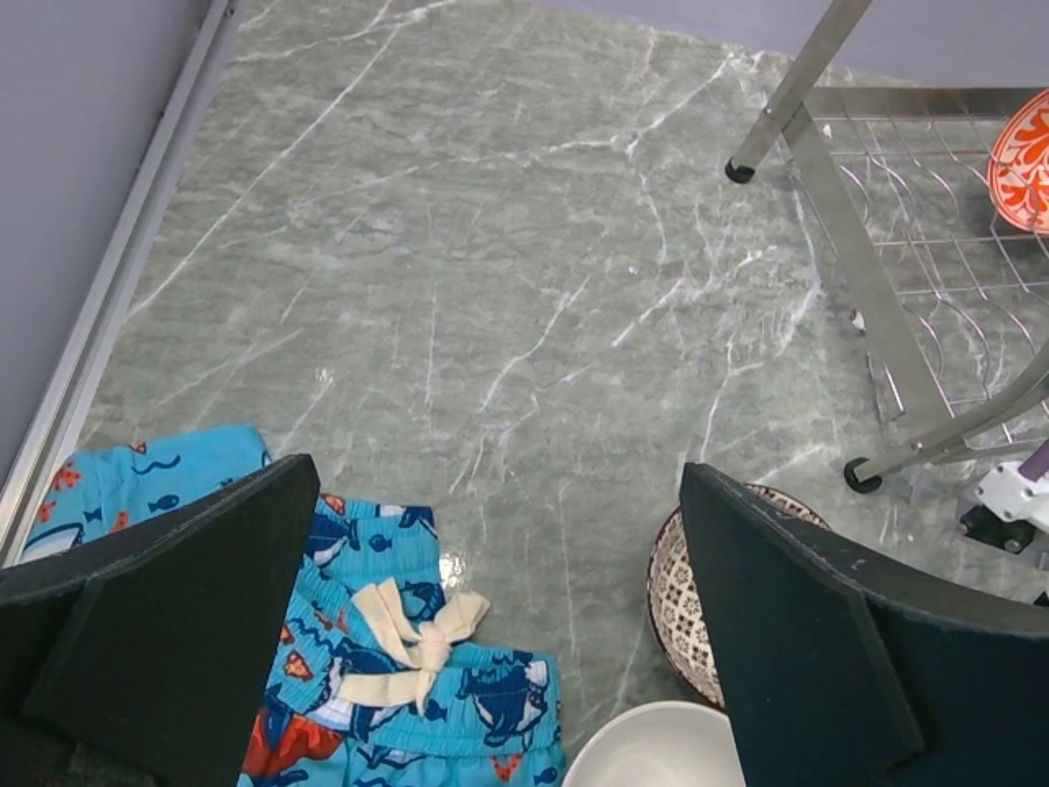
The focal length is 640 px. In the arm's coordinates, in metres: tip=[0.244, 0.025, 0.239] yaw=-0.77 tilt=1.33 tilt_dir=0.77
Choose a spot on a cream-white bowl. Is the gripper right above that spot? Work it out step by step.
Cream-white bowl: at (690, 758)
Spot straight below the gripper: (449, 603)
Error right in the image ~ 0.125 m
Error up in the image ~ -0.072 m
Image right, in the arm's axes = (cos(yaw), sin(yaw)) = (cos(-0.77), sin(-0.77)) = (0.718, -0.696)
Image up, in the arm's axes = (-sin(yaw), cos(yaw)) = (0.696, 0.718)
Move = error right * image right + error up * image up = 0.125 * (0.718, -0.696) + (-0.072) * (0.696, 0.718) = (0.040, -0.139) m
Target = tip + move = (0.244, 0.025) + (0.040, -0.139) = (0.284, -0.114) m
Length of the move = sqrt(0.040**2 + (-0.139)**2) = 0.145 m
Lined up (within 0.02 m)? 0.145 >= 0.02, so no
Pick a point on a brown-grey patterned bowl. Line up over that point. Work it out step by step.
Brown-grey patterned bowl: at (669, 599)
Spot straight below the gripper: (449, 603)
Error right in the image ~ 0.104 m
Error up in the image ~ -0.001 m
Image right, in the arm's axes = (cos(yaw), sin(yaw)) = (cos(-0.77), sin(-0.77)) = (0.718, -0.696)
Image up, in the arm's axes = (-sin(yaw), cos(yaw)) = (0.696, 0.718)
Move = error right * image right + error up * image up = 0.104 * (0.718, -0.696) + (-0.001) * (0.696, 0.718) = (0.074, -0.073) m
Target = tip + move = (0.244, 0.025) + (0.074, -0.073) = (0.318, -0.048) m
Length of the move = sqrt(0.074**2 + (-0.073)**2) = 0.104 m
Lined up already (within 0.02 m)? 0.104 >= 0.02, so no
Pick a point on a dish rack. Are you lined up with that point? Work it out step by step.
Dish rack: at (887, 295)
Spot straight below the gripper: (449, 603)
Error right in the image ~ 0.260 m
Error up in the image ~ 0.186 m
Image right, in the arm's axes = (cos(yaw), sin(yaw)) = (cos(-0.77), sin(-0.77)) = (0.718, -0.696)
Image up, in the arm's axes = (-sin(yaw), cos(yaw)) = (0.696, 0.718)
Move = error right * image right + error up * image up = 0.260 * (0.718, -0.696) + 0.186 * (0.696, 0.718) = (0.316, -0.047) m
Target = tip + move = (0.244, 0.025) + (0.316, -0.047) = (0.560, -0.022) m
Length of the move = sqrt(0.316**2 + (-0.047)**2) = 0.319 m
Lined up (within 0.02 m)? 0.319 >= 0.02, so no
